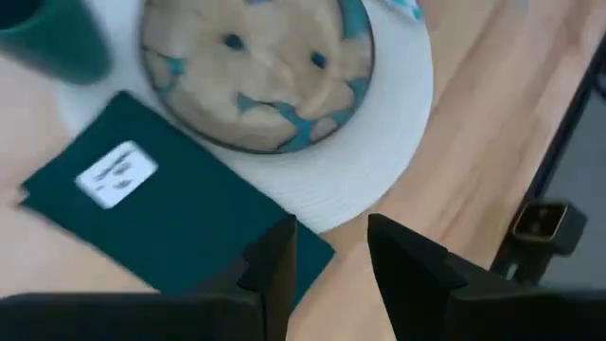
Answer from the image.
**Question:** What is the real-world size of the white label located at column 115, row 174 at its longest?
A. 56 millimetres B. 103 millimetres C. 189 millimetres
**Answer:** A

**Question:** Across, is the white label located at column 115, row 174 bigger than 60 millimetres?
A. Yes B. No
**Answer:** B

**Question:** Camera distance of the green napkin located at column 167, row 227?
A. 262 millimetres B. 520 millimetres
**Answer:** A

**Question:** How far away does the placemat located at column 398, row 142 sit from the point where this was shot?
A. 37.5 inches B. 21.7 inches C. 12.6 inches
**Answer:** C

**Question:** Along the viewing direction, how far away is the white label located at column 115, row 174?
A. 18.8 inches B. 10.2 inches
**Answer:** B

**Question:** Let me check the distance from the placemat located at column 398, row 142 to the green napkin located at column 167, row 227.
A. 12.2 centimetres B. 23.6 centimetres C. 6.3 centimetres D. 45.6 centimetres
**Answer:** B

